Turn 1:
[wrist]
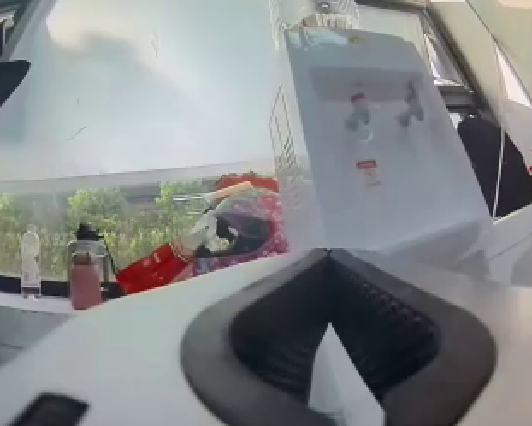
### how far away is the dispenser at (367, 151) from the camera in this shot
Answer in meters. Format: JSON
{"answer_m": 0.366}

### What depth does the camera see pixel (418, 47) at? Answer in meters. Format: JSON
{"answer_m": 1.214}

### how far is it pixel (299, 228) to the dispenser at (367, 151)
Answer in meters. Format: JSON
{"answer_m": 0.166}

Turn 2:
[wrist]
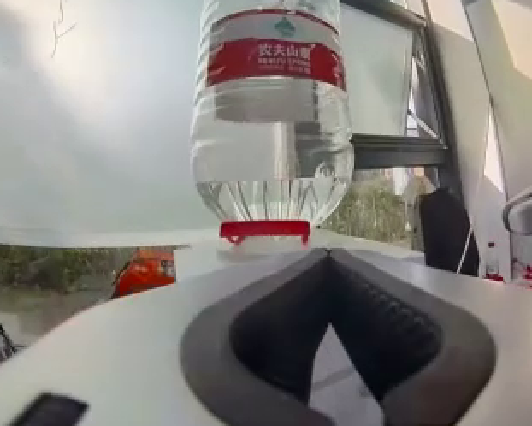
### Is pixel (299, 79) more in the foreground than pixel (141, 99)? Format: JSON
{"answer": true}

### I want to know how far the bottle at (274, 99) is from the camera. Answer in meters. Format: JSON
{"answer_m": 0.271}

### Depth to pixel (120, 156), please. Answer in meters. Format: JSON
{"answer_m": 0.743}

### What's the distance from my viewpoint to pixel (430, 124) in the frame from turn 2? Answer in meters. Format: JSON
{"answer_m": 1.166}

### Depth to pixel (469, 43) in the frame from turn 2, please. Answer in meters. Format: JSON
{"answer_m": 0.850}

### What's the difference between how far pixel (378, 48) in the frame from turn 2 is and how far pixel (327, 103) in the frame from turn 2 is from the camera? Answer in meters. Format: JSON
{"answer_m": 0.712}

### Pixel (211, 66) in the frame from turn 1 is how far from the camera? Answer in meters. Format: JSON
{"answer_m": 1.023}

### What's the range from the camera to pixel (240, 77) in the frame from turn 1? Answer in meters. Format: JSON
{"answer_m": 1.028}

